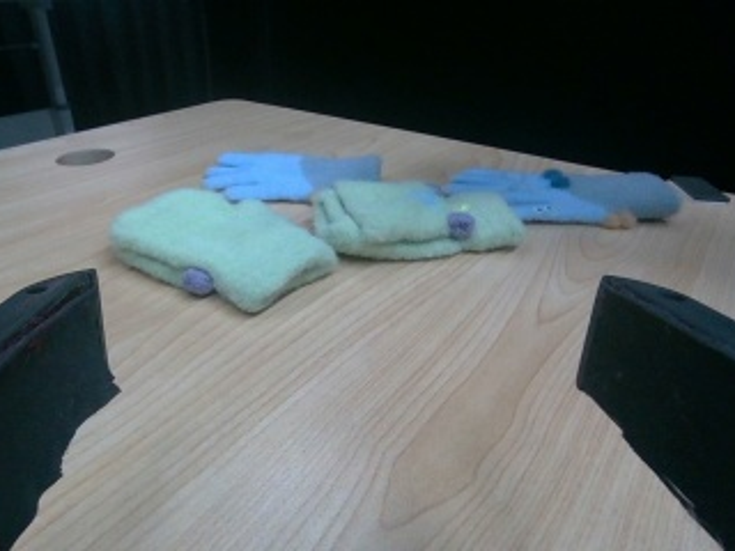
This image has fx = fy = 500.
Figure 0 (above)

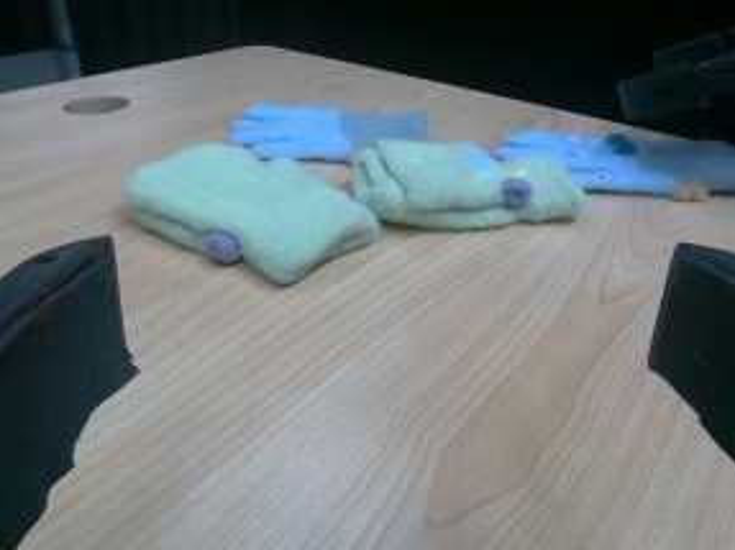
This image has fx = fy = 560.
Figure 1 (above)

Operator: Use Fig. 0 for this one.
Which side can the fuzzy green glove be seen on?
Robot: left
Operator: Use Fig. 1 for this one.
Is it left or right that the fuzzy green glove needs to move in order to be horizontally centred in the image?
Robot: right
